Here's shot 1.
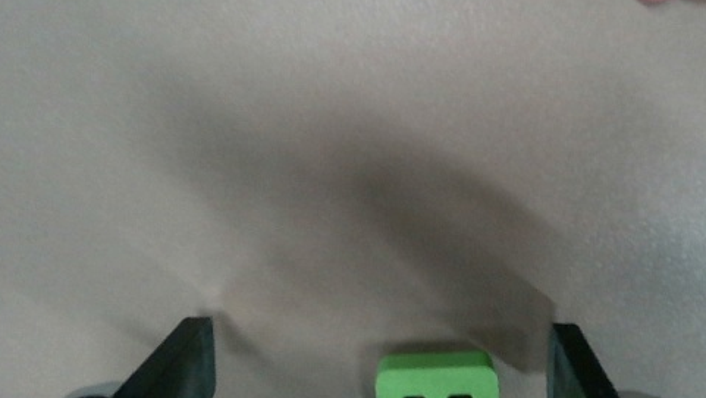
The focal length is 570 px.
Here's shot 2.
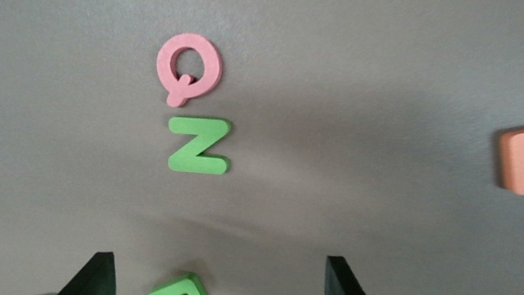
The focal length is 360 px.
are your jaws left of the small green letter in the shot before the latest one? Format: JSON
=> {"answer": true}
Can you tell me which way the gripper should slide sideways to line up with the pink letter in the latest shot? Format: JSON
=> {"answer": "left"}
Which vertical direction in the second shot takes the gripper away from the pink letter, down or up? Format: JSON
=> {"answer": "down"}
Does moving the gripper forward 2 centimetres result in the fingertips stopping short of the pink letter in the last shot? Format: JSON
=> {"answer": true}
